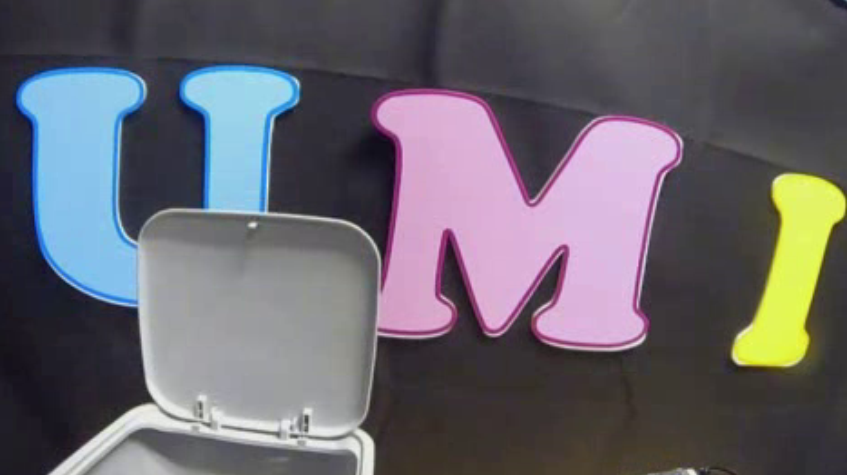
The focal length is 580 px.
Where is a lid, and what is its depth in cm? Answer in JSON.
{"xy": [253, 280], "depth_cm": 43.0}
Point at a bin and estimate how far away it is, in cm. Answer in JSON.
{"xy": [227, 470], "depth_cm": 48.6}
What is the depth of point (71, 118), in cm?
57.7
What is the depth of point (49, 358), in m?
0.683
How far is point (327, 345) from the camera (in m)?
0.444
